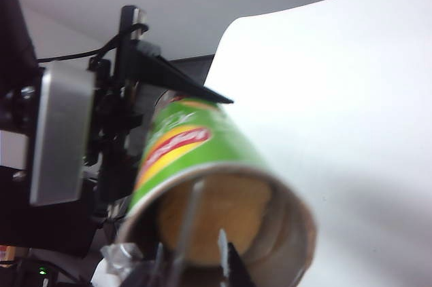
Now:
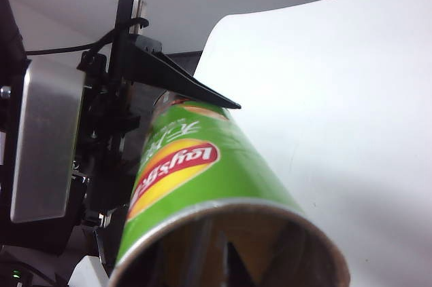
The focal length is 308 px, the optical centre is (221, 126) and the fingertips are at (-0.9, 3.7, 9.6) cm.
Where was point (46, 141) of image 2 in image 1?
[62, 132]
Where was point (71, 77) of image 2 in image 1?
[82, 76]
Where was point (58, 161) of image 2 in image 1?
[71, 150]
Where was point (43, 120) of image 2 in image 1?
[60, 114]
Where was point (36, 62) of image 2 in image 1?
[54, 64]
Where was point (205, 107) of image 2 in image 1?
[200, 102]
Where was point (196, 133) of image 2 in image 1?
[192, 121]
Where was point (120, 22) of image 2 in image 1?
[123, 30]
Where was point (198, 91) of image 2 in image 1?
[195, 89]
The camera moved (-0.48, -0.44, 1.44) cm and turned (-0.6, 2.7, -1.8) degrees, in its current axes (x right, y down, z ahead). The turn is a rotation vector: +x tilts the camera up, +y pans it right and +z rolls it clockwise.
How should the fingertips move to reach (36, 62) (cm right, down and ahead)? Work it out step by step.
Same point in image 1: (54, 64)
Lens distortion: small
With the camera's turn undone = (54, 64) rotated by (0.6, -2.7, 1.8) degrees = (36, 53)
Parallax in y = 53 − 62 = -9 px, too small to triangulate
Estimated depth ≈ 13.6 cm
Right of the camera = (x − centre x) × depth ÷ focal length = (36 − 221) × 13.6 ÷ 308 = -8.2 cm
Down from the camera = (y − centre y) × depth ÷ focal length = (62 − 126) × 13.6 ÷ 308 = -2.8 cm
Offset = (right, down, depth) − fingertips = (-8.2, -2.8, 13.6) − (-0.9, 3.7, 9.6) = (-7.3, -6.5, 4.0) cm
Would the fingertips close on that exact spot? no
